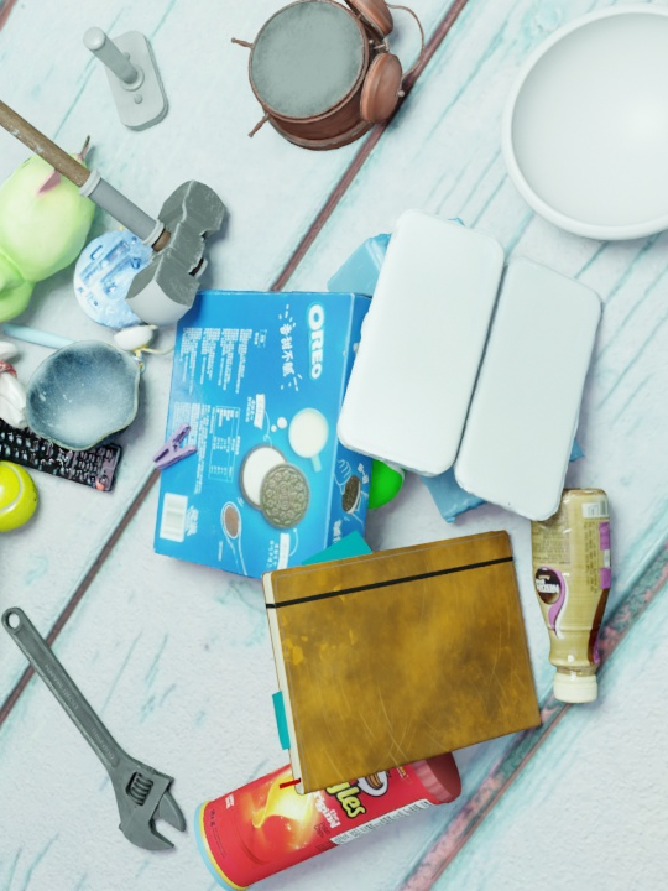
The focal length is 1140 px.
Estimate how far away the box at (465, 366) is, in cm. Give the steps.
Endpoints: (452, 221), (452, 521)
True span ~ 22.9 cm
Span in pixels = 521 - 221 = 300 px
Distance from the camera = focal length * true span / span in pixels = 1140 * 22.9 / 300 = 87.0 cm
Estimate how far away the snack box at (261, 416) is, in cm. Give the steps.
Endpoints: (253, 291), (253, 578)
True span ~ 24.1 cm
Span in pixels = 578 - 291 = 287 px
Distance from the camera = focal length * true span / span in pixels = 1140 * 24.1 / 287 = 95.7 cm
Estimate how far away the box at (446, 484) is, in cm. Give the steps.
Endpoints: (348, 256), (484, 502)
True span ~ 23.3 cm
Span in pixels = sqrt((484 - 348)**2 + (502 - 256)**2) = 281 px
Distance from the camera = focal length * true span / span in pixels = 1140 * 23.3 / 281 = 94.5 cm
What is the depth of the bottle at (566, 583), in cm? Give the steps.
Endpoints: (568, 488), (575, 704)
True span ~ 16.9 cm
Span in pixels = sqrt((575 - 568)**2 + (704 - 488)**2) = 216 px
Distance from the camera = focal length * true span / span in pixels = 1140 * 16.9 / 216 = 89.2 cm
